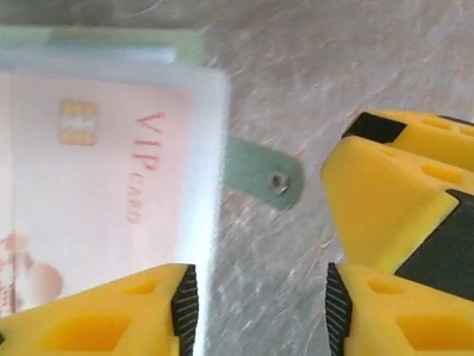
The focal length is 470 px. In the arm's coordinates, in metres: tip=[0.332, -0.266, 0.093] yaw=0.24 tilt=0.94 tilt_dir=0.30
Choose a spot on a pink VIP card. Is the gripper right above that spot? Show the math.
Pink VIP card: at (82, 193)
Where the gripper would land: (69, 183)
Offset right in the image ≈ 0.002 m
Offset up in the image ≈ -0.005 m
Image right, in the arm's axes = (cos(yaw), sin(yaw)) = (cos(0.24), sin(0.24)) = (0.971, 0.238)
Image up, in the arm's axes = (-sin(yaw), cos(yaw)) = (-0.238, 0.971)
Move = offset right × image right + offset up × image up = 0.002 × (0.971, 0.238) + (-0.005) × (-0.238, 0.971) = (0.003, -0.004) m
New position = tip + move = (0.332, -0.266) + (0.003, -0.004) = (0.335, -0.270) m
Length of the move = √(0.003² + (-0.004)²) = 0.005 m
Lined up (within 0.02 m)? 0.005 < 0.02, so yes
